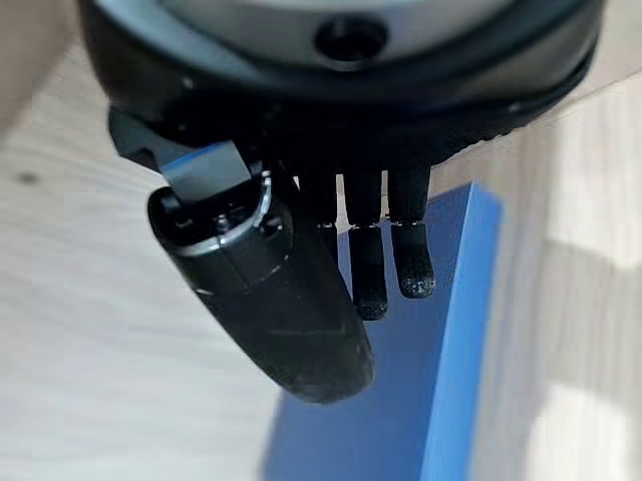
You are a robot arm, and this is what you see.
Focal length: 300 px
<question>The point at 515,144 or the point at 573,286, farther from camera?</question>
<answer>Of the point at 515,144 and the point at 573,286, the one sitting further away is the point at 515,144.</answer>
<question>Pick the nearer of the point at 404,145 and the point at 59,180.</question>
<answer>Between the point at 404,145 and the point at 59,180, the one more in the foreground is the point at 404,145.</answer>
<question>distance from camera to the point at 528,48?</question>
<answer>Seen from the camera, the point at 528,48 lies at a depth of 4.3 cm.</answer>
